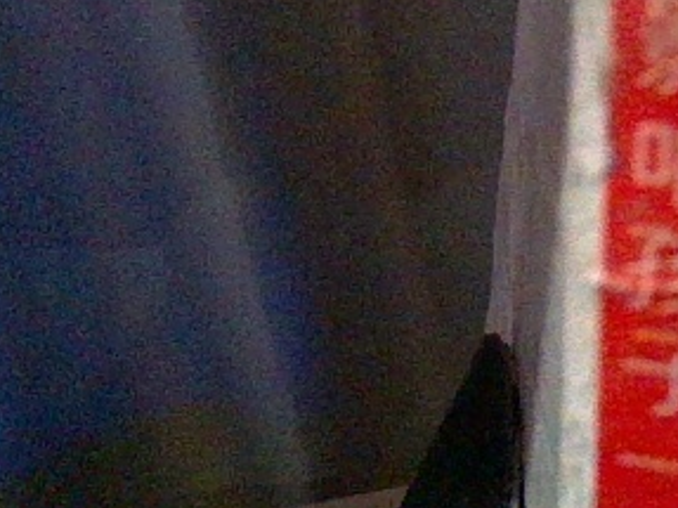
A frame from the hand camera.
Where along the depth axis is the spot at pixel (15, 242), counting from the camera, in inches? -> It's 16.4in away.
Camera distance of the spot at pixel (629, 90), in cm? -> The depth is 5.6cm.
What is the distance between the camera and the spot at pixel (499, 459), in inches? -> The spot at pixel (499, 459) sits about 3.0in away.
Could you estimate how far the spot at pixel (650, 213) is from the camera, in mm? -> 58mm, roughly.
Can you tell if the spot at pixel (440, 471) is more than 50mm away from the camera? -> yes
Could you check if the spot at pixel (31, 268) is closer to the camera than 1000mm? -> yes
